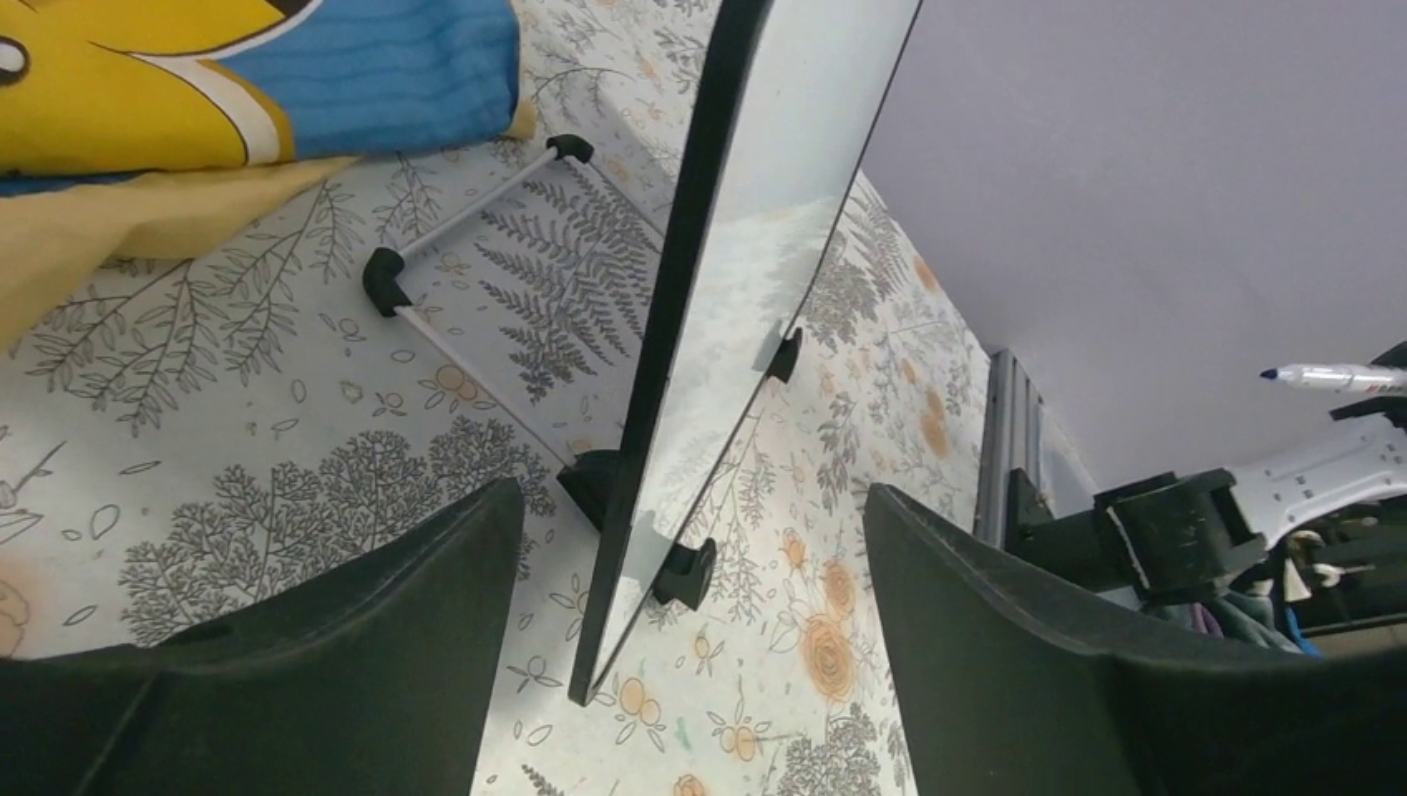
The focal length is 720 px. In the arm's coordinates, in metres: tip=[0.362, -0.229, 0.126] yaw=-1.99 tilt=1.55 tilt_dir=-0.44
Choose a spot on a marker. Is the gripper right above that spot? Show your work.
Marker: at (1316, 377)
Spot straight below the gripper: (644, 523)
Gap right in the image ~ 0.183 m
Gap up in the image ~ 0.076 m
Image right, in the arm's axes = (cos(yaw), sin(yaw)) = (cos(-1.99), sin(-1.99)) = (-0.407, -0.913)
Image up, in the arm's axes = (-sin(yaw), cos(yaw)) = (0.913, -0.407)
Move = gap right * image right + gap up * image up = 0.183 * (-0.407, -0.913) + 0.076 * (0.913, -0.407) = (-0.005, -0.198) m
Goal = tip + move = (0.362, -0.229) + (-0.005, -0.198) = (0.357, -0.427) m
Distance to move = sqrt((-0.005)**2 + (-0.198)**2) = 0.198 m
Lined up (within 0.02 m)? 0.198 >= 0.02, so no
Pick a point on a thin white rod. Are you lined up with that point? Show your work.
Thin white rod: at (407, 314)
Spot straight below the gripper: (644, 523)
Gap right in the image ~ -0.043 m
Gap up in the image ~ 0.099 m
Image right, in the arm's axes = (cos(yaw), sin(yaw)) = (cos(-1.99), sin(-1.99)) = (-0.407, -0.913)
Image up, in the arm's axes = (-sin(yaw), cos(yaw)) = (0.913, -0.407)
Move = gap right * image right + gap up * image up = -0.043 * (-0.407, -0.913) + 0.099 * (0.913, -0.407) = (0.108, -0.001) m
Goal = tip + move = (0.362, -0.229) + (0.108, -0.001) = (0.470, -0.230) m
Distance to move = sqrt(0.108**2 + (-0.001)**2) = 0.108 m
Lined up (within 0.02 m)? 0.108 >= 0.02, so no
